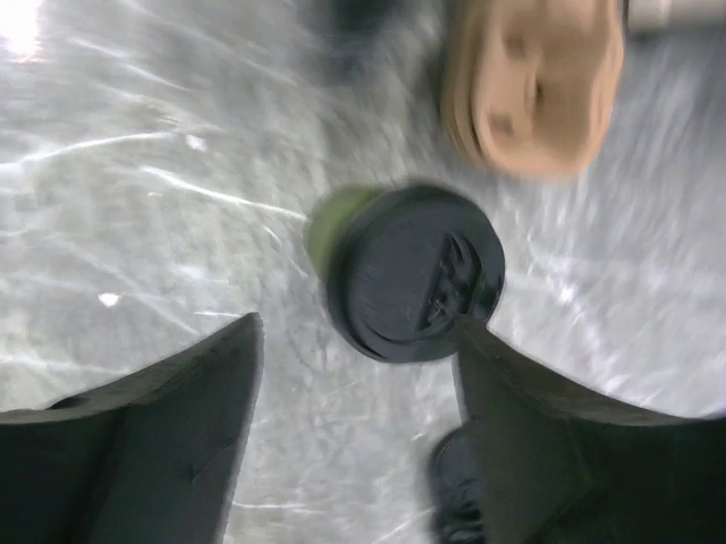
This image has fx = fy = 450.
point-to-point distance the marble table at x=136, y=204–the takeout coffee at x=411, y=272 = 168 millimetres
point-to-point distance point x=457, y=24–point x=683, y=273 = 380 millimetres
point-to-point distance point x=117, y=197–point x=334, y=457 = 250 millimetres
point-to-point distance point x=550, y=237–point x=481, y=78 = 186 millimetres
the takeout coffee at x=411, y=272 distance from viewpoint = 200 millimetres
viewer distance to the marble table at x=136, y=204 = 256 millimetres
point x=334, y=457 rearward offset from point x=117, y=197 = 109 millimetres
farther one between point x=327, y=176 and point x=481, y=78 = point x=327, y=176
